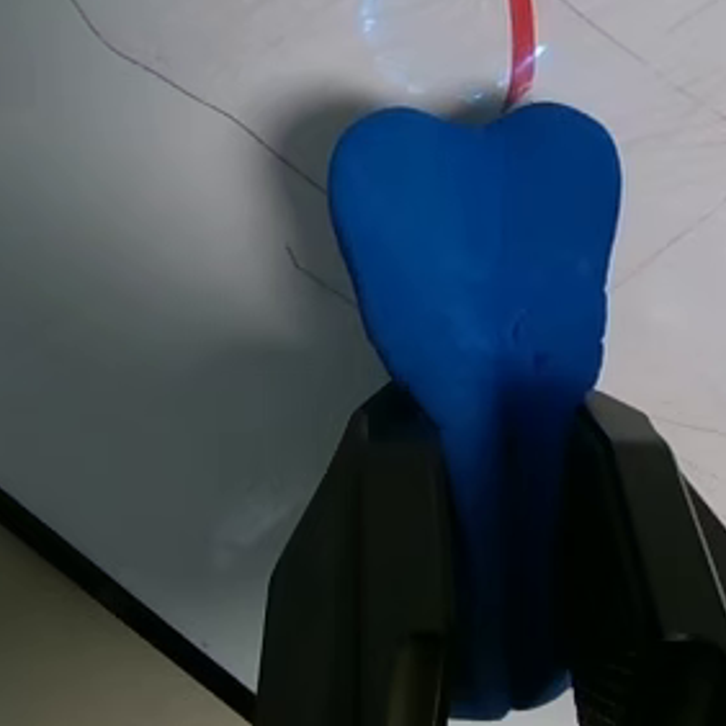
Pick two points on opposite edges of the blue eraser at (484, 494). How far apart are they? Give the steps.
Actual span ≈ 6.7 cm
Endpoints: (472, 127), (492, 716)
Apparent span = √((492 − 472)² + (716 − 127)²) = 589 px
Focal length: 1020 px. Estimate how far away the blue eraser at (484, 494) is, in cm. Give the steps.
Depth = focal length × actual span ÷ apparent span = 1020 × 6.7 ÷ 589 = 11.6 cm
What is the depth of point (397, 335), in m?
0.114
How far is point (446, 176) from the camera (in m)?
0.114
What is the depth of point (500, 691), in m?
0.115
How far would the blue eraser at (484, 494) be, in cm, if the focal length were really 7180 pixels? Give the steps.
Depth = focal length × actual span ÷ apparent span = 7180 × 6.7 ÷ 589 = 81.7 cm
